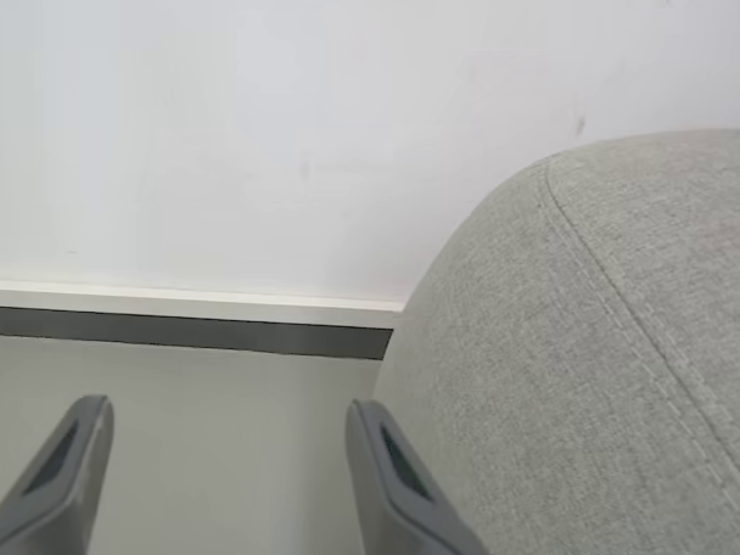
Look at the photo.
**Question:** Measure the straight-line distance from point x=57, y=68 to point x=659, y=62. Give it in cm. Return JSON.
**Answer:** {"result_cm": 45}

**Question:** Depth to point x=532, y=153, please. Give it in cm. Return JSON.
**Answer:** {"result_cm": 54}

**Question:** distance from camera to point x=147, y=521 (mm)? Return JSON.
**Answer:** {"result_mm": 428}

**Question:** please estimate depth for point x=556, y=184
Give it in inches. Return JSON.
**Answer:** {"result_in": 10}

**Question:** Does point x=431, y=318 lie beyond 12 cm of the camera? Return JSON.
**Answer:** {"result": true}

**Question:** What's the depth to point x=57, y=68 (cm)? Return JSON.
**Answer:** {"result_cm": 45}

